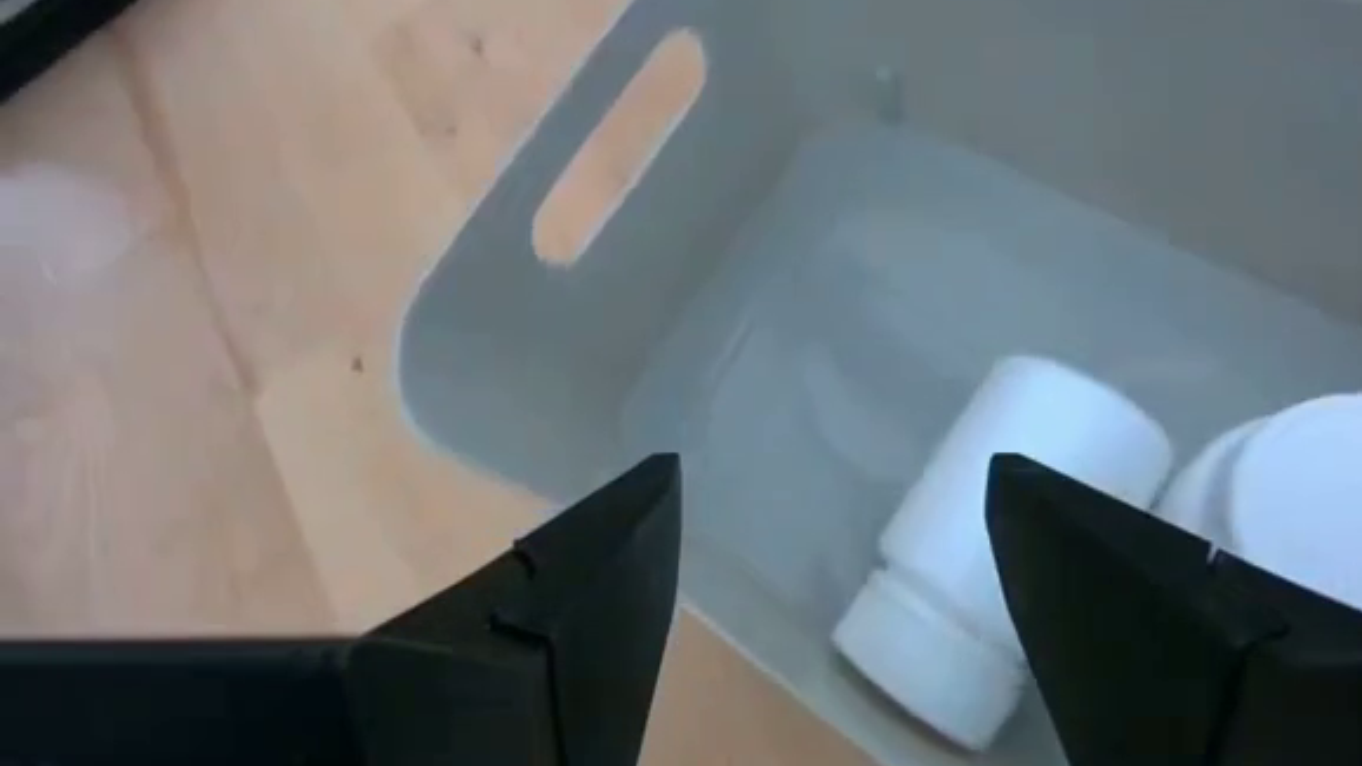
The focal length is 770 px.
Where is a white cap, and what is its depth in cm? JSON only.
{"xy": [955, 677], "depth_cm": 15.6}
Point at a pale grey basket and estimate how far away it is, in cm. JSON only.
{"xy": [960, 170], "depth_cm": 20.8}
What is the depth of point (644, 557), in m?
0.084
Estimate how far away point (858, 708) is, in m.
0.174
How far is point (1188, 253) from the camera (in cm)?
18.7
